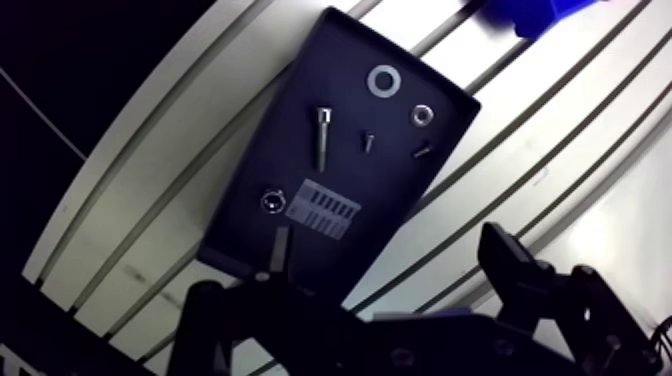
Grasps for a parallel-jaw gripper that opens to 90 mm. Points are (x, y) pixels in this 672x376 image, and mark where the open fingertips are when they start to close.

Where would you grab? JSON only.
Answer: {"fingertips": [[296, 113], [348, 139]]}

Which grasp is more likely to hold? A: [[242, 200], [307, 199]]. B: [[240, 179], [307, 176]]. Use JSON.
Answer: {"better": "A", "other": "slips"}

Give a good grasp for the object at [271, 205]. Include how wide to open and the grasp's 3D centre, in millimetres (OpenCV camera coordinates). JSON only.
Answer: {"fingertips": [[249, 193], [299, 201]], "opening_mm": 39, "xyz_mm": [-36, 4, 291]}

